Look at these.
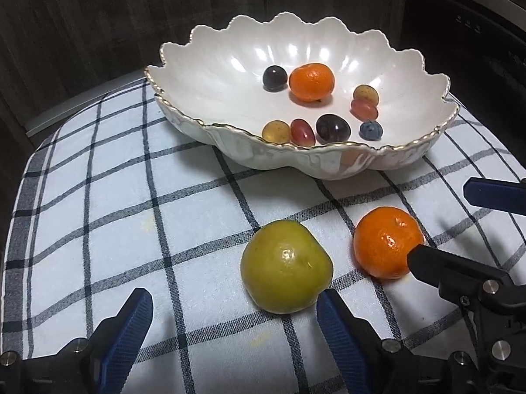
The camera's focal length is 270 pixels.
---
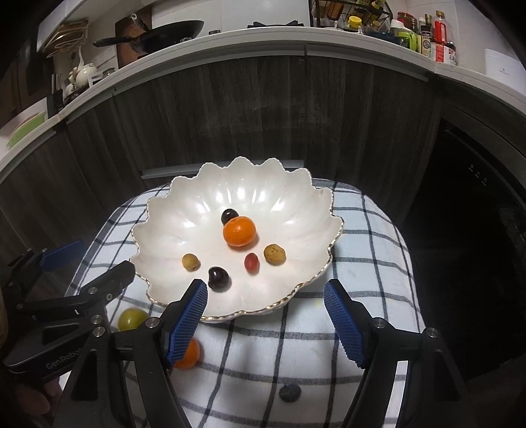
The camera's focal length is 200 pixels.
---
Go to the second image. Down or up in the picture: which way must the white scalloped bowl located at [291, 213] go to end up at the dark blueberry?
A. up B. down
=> B
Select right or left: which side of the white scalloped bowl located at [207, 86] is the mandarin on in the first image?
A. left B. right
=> B
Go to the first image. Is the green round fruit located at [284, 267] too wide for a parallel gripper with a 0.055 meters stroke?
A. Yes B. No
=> B
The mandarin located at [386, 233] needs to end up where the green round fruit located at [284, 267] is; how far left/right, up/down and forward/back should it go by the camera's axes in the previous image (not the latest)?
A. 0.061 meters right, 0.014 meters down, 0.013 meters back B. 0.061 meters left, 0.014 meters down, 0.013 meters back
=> B
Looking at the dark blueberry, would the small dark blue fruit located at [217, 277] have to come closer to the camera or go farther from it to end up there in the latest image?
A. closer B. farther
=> A
